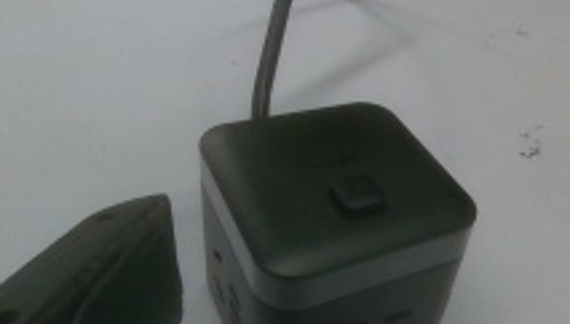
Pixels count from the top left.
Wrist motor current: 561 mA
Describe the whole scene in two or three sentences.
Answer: A dark cube-shaped power outlet with rounded corners and a lighter band around it sits on a white surface, with a cord running up from behind it. A dark, angular part that looks like a gripper finger reaches in from the lower left. The picture is dim and a little blurry, and there are a few dark marks on the surface at the right.
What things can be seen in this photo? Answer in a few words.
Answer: A cube-shaped power strip, its cord, a dark gripper-like part, a white surface
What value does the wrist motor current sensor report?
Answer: The wrist motor current sensor reports 561 mA.
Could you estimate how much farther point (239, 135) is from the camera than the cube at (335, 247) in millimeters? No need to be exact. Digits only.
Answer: 30
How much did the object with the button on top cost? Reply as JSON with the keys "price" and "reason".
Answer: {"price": null, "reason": "The photo can't show what the object cost, so I can't tell."}
